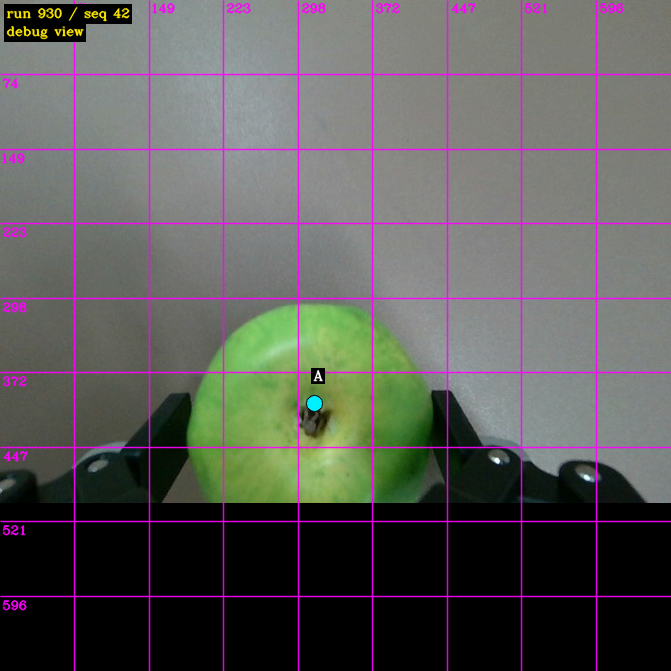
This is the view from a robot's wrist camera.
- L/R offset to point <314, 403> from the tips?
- right: 4 mm
